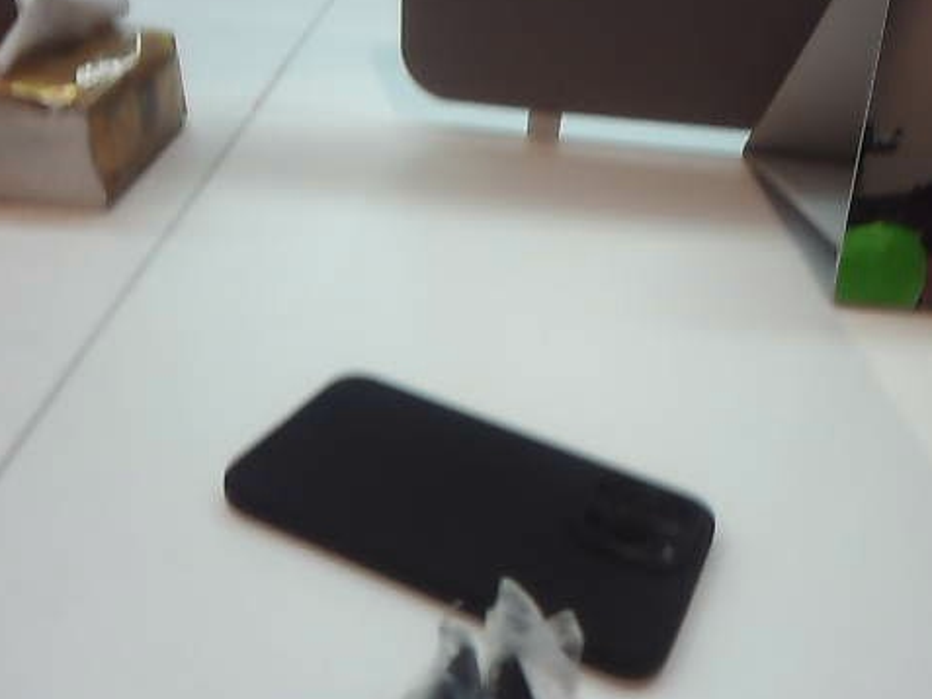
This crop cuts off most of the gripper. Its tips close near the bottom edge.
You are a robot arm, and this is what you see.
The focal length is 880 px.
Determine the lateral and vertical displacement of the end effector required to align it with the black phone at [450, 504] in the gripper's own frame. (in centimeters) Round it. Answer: 3 left and 12 down
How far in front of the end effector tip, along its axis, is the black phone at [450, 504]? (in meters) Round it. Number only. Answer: 0.17
